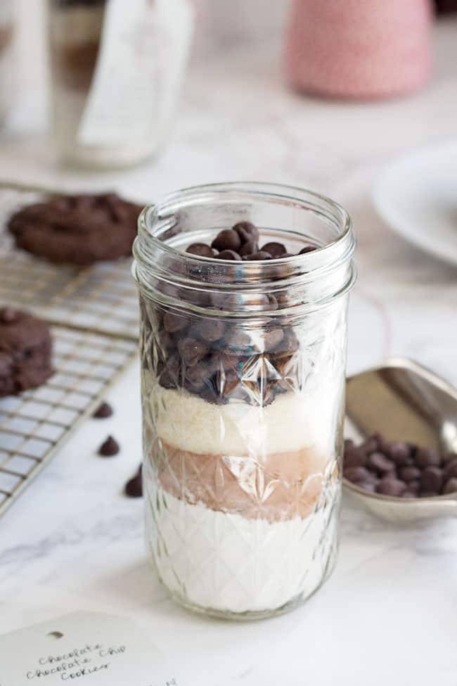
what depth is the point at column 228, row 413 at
44.6 centimetres

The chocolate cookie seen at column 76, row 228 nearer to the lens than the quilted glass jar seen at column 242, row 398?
no

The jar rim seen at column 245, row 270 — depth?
43.2 centimetres

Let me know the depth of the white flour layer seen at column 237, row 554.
47.0 centimetres

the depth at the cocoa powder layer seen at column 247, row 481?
45.7 centimetres

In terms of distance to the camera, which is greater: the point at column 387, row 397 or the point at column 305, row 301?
the point at column 387, row 397

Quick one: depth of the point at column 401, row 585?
49.9 centimetres

